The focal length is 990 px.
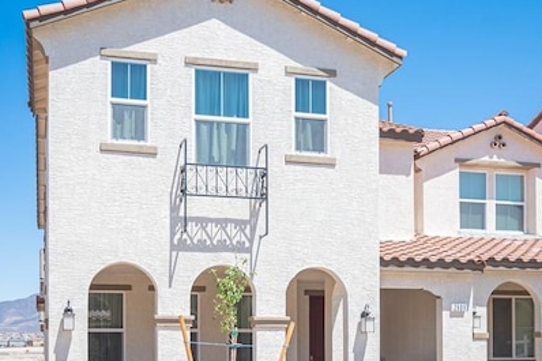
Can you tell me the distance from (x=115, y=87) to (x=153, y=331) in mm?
6301

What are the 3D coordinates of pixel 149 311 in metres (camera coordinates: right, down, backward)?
(-2.58, 2.77, -21.07)

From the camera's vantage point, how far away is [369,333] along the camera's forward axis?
18.0 metres

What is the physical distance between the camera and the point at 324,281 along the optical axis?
2158 cm

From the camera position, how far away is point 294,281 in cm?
2171

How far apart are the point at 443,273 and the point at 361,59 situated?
482 cm

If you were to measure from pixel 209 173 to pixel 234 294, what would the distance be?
2.94 meters

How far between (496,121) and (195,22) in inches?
370

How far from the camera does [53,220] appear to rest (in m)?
16.2

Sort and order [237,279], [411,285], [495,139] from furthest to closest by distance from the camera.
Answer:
[495,139] > [411,285] > [237,279]

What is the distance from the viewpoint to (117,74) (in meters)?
17.0

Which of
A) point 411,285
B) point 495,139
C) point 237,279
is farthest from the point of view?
point 495,139

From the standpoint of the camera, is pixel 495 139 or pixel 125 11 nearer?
pixel 125 11

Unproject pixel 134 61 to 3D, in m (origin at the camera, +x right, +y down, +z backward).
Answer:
(-2.32, -2.01, -17.01)

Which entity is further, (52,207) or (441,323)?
(441,323)

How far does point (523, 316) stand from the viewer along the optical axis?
953 inches

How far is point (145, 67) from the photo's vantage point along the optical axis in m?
17.1

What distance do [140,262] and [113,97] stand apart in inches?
111

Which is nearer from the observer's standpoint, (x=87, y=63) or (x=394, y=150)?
(x=87, y=63)

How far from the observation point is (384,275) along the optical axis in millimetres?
19435

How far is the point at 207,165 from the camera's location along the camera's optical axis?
17.1 meters

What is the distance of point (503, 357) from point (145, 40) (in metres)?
12.3

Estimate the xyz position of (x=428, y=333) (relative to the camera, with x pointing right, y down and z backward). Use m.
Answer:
(3.43, 3.33, -21.44)
